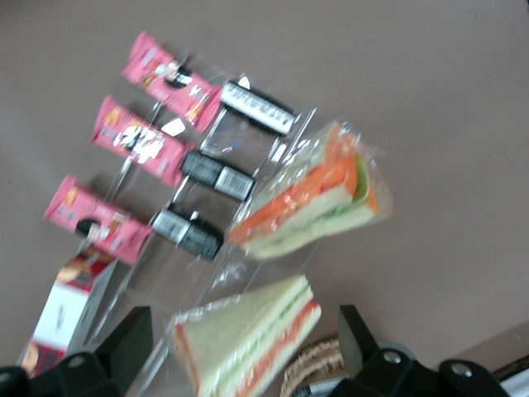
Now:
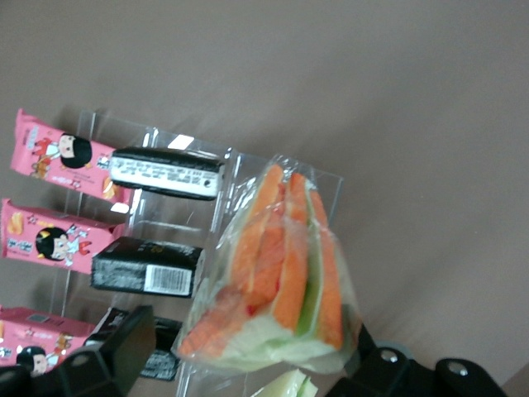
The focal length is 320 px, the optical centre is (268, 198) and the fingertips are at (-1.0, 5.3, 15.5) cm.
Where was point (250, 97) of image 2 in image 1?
[313, 79]
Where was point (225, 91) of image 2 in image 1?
[294, 68]
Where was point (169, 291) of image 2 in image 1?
[232, 192]
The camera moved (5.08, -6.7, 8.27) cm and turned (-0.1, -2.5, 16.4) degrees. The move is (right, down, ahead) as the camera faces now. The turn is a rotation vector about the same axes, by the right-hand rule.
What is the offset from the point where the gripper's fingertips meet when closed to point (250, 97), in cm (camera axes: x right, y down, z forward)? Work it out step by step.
Same point in image 1: (313, 79)
Lens distortion: small
Without the rotation = (313, 79) rotated by (0.1, 2.5, -16.4) degrees = (291, 68)
Shift in x = 291 - 250 = 41 px
Pixels from centre = 291 - 268 = 23 px
Depth = (focal length · move right - pixels from centre · move ahead) / shift = (320 · 5.08 - 23 · 8.27) / 41 = (1625.6 - 190.21) / 41 = 1435.39 / 41 = 35.0 cm
Right of the camera = (x - centre x) · depth / focal length = (250 - 268) · 35.0 / 320 = -2.0 cm
Down from the camera = (y - centre y) · depth / focal length = (97 - 198) · 35.0 / 320 = -11.0 cm
Offset = (right, down, depth) - fingertips = (-2.0, -11.0, 35.0) - (-1.0, 5.3, 15.5) = (-1.0, -16.3, 19.5) cm
If I closed now, would that point be between the fingertips? no
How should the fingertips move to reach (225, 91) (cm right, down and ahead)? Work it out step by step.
Same point in image 1: (294, 68)
Lens distortion: small
Without the rotation = (294, 68) rotated by (0.1, 2.5, -16.4) degrees = (270, 63)
Shift in x = 270 - 225 = 45 px
Pixels from centre = 270 - 268 = 2 px
Depth = (focal length · move right - pixels from centre · move ahead) / shift = (320 · 5.08 - 2 · 8.27) / 45 = (1625.6 - 16.54) / 45 = 1609.06 / 45 = 35.8 cm
Right of the camera = (x - centre x) · depth / focal length = (225 - 268) · 35.8 / 320 = -4.8 cm
Down from the camera = (y - centre y) · depth / focal length = (91 - 198) · 35.8 / 320 = -12.0 cm
Offset = (right, down, depth) - fingertips = (-4.8, -12.0, 35.8) - (-1.0, 5.3, 15.5) = (-3.8, -17.3, 20.3) cm
If I closed now, would that point be between the fingertips? no
